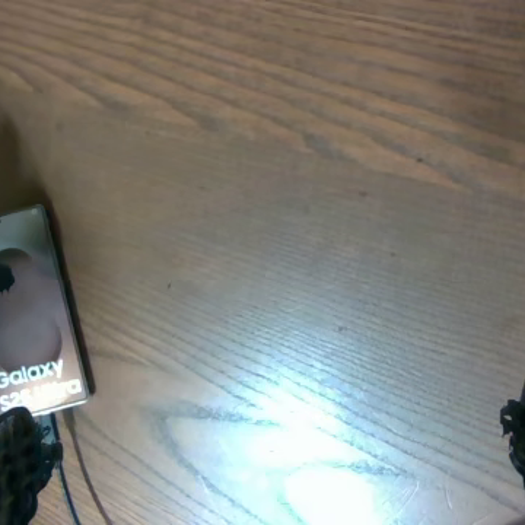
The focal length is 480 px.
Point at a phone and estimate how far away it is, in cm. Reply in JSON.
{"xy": [24, 323], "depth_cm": 37.6}
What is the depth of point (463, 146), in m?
0.28
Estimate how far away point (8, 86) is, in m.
0.40
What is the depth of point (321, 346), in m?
0.31
